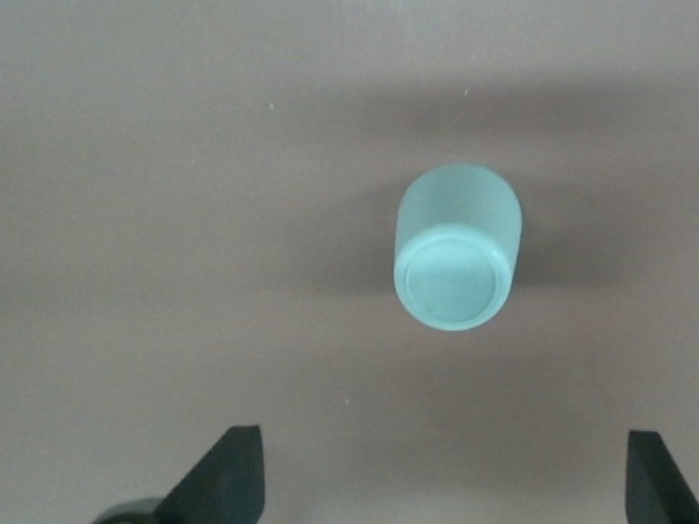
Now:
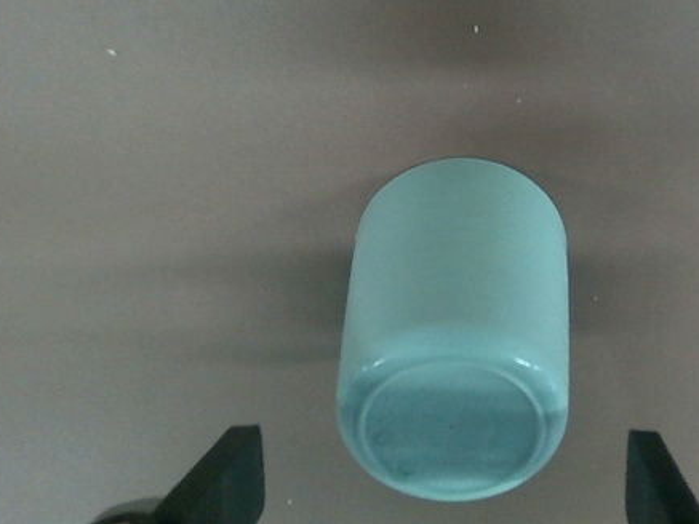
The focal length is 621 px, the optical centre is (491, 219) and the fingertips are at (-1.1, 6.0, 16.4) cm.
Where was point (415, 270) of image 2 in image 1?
[434, 211]
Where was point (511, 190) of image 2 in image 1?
[487, 176]
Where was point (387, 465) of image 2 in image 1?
[419, 304]
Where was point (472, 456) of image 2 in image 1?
[463, 298]
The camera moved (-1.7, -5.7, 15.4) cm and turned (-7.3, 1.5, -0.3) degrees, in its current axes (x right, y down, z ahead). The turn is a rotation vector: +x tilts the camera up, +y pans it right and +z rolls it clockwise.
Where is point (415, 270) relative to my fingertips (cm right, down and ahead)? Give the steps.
In image 1: (434, 211)
Lens distortion: small
Corrected for the turn = (434, 211) rotated by (7.3, -1.5, 0.3) degrees = (417, 131)
Disparity in y = 131 - 270 = -139 px
Pixels from centre = 131 - 219 = -88 px
Depth = (focal length × move down - pixels from centre × move ahead) / disparity = (621 × (-5.7) - (-88) × 15.4) / (-139) = (-3539.7 - (-1355.2)) / (-139) = -2184.5 / (-139) = 15.7 cm
Right of the camera = (x - centre x) × depth / focal length = (415 - 491) × 15.7 / 621 = -1.9 cm
Down from the camera = (y - centre y) × depth / focal length = (270 - 219) × 15.7 / 621 = 1.3 cm
Offset = (right, down, depth) - fingertips = (-1.9, 1.3, 15.7) - (-1.1, 6.0, 16.4) = (-0.8, -4.7, -0.7) cm
If I closed now, would that point be between the fingertips? no
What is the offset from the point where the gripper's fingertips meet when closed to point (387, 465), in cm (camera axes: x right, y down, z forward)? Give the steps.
In image 1: (419, 304)
Lens distortion: small
Corrected for the turn = (419, 304) rotated by (7.3, -1.5, 0.3) degrees = (403, 224)
Disparity in y = 224 - 465 = -241 px
Pixels from centre = 224 - 219 = 5 px
Depth = (focal length × move down - pixels from centre × move ahead) / disparity = (621 × (-5.7) - 5 × 15.4) / (-241) = (-3539.7 - 77) / (-241) = -3616.7 / (-241) = 15.0 cm
Right of the camera = (x - centre x) × depth / focal length = (387 - 491) × 15.0 / 621 = -2.5 cm
Down from the camera = (y - centre y) × depth / focal length = (465 - 219) × 15.0 / 621 = 5.9 cm
Offset = (right, down, depth) - fingertips = (-2.5, 5.9, 15.0) - (-1.1, 6.0, 16.4) = (-1.4, -0.1, -1.4) cm
If I closed now, would that point be between the fingertips? yes
